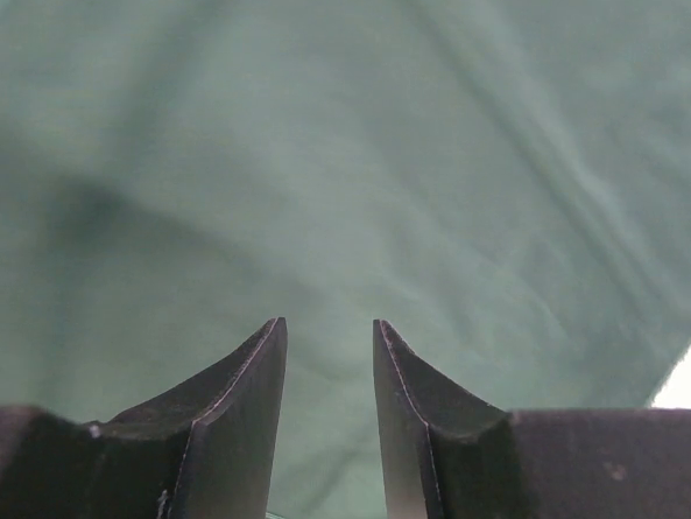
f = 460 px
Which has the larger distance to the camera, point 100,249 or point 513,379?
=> point 513,379
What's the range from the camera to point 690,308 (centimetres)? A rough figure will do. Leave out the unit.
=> 36
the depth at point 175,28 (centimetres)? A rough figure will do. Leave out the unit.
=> 17
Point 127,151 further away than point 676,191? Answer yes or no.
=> No
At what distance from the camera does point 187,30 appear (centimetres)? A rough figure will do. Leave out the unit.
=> 17
